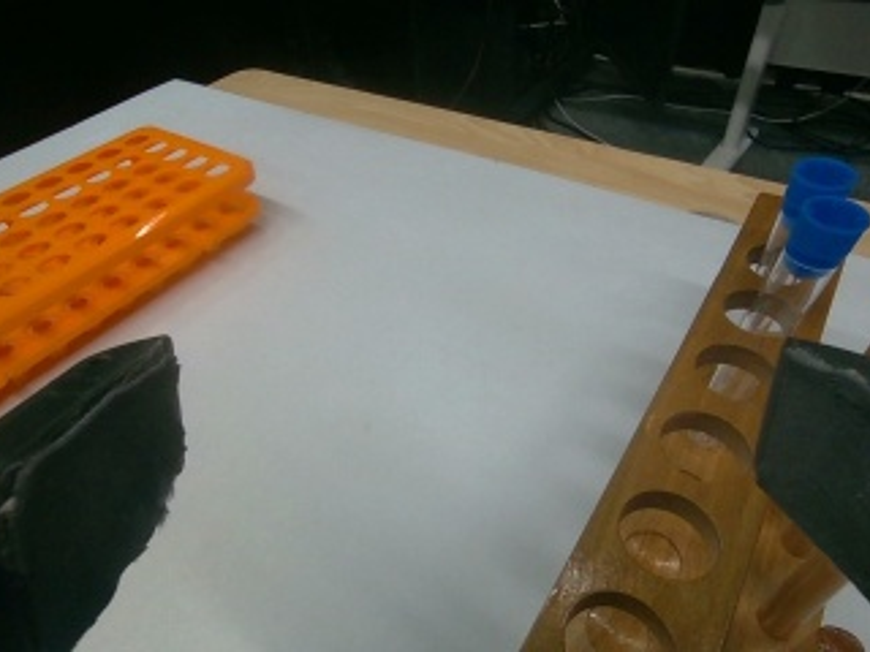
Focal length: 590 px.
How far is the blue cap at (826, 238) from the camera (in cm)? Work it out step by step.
True size ≈ 1.6 cm
Endpoints: (799, 218), (847, 254)
Size in pixels = √((847 - 799)² + (254 - 218)²) = 60 px
Distance from the camera = focal length × true size / size in pixels = 590 × 1.6 / 60 = 15.7 cm
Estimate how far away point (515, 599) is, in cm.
21.4
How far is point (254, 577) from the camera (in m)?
0.23
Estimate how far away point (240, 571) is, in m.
0.23
